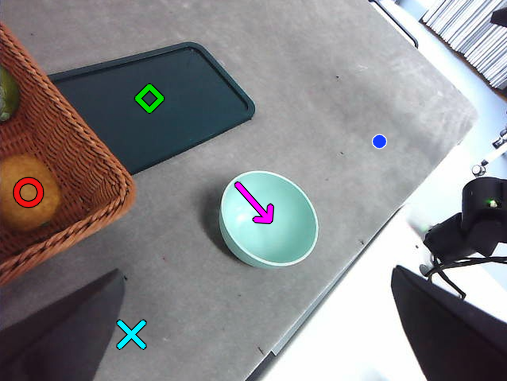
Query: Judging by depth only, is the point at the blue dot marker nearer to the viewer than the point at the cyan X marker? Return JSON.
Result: {"estimate": false}
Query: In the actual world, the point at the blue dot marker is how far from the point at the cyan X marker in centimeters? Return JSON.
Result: {"estimate_cm": 51.7}
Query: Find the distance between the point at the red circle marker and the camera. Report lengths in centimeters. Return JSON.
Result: {"estimate_cm": 31.8}
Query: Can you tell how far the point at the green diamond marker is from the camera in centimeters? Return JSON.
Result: {"estimate_cm": 49.3}
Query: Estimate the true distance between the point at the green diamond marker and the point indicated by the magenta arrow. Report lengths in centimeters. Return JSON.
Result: {"estimate_cm": 23.1}
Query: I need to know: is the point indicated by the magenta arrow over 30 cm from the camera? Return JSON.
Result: {"estimate": true}
